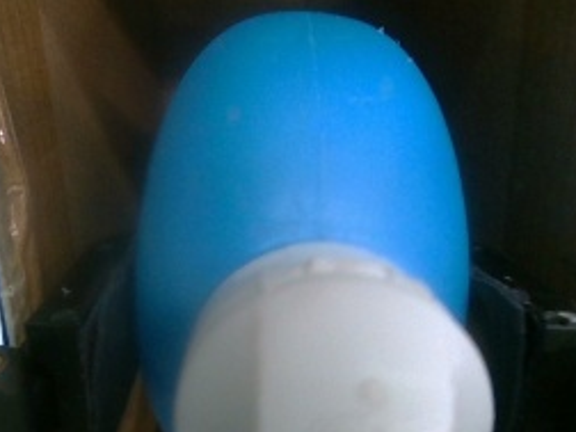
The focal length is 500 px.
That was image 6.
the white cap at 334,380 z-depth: 0.055m
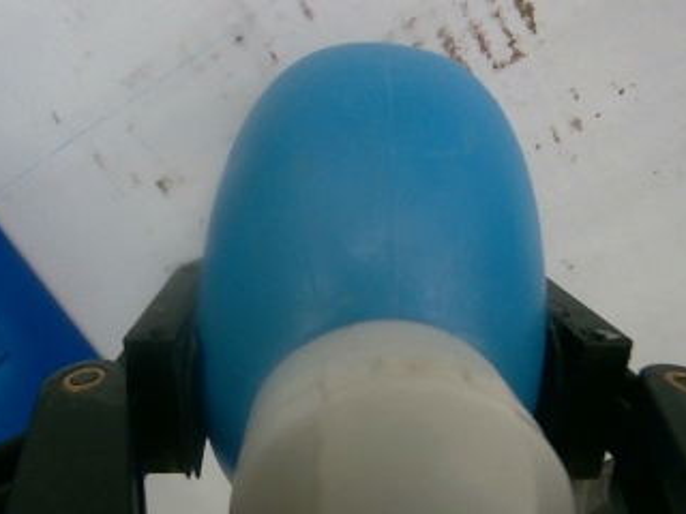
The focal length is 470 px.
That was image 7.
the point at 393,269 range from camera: 0.072m
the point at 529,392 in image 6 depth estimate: 0.075m
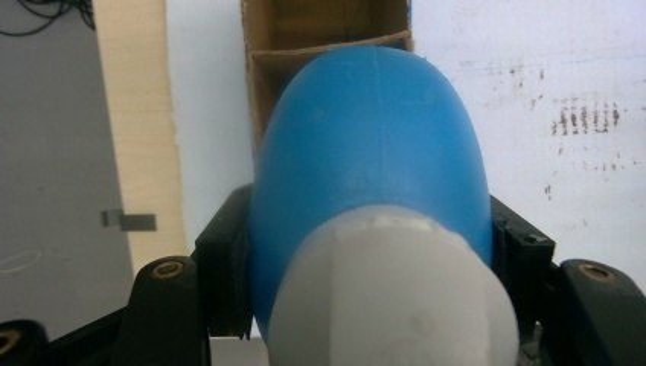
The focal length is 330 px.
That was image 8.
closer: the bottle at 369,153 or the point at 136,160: The bottle at 369,153
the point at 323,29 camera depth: 0.346m
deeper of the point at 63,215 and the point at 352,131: The point at 63,215
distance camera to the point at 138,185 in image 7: 0.218m
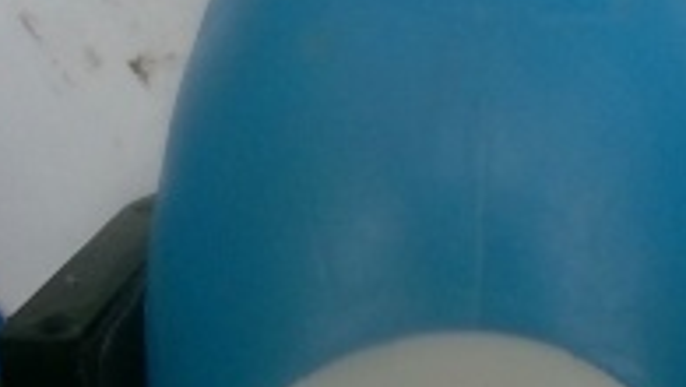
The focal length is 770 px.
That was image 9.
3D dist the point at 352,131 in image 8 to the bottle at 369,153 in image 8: 0.006m
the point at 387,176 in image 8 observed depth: 0.072m
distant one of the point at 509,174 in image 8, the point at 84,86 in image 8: The point at 84,86 in image 8
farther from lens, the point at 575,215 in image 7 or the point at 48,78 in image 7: The point at 575,215 in image 7
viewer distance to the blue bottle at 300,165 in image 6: 0.075m
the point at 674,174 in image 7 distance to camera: 0.232m
